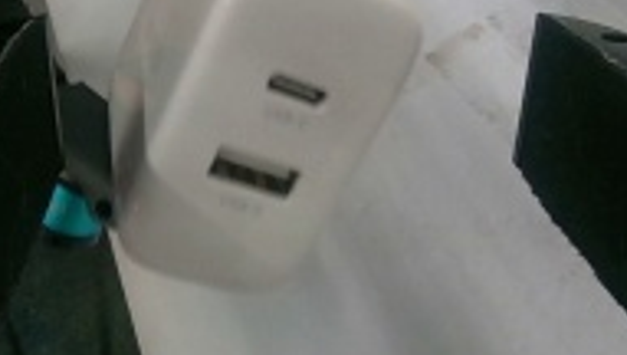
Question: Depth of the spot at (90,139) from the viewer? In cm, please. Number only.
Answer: 13

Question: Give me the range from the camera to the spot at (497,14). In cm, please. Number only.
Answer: 27

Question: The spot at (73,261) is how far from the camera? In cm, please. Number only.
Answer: 40

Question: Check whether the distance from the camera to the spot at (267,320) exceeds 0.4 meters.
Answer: no

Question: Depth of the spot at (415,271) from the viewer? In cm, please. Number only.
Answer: 23

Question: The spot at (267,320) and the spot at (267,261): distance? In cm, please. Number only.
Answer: 13

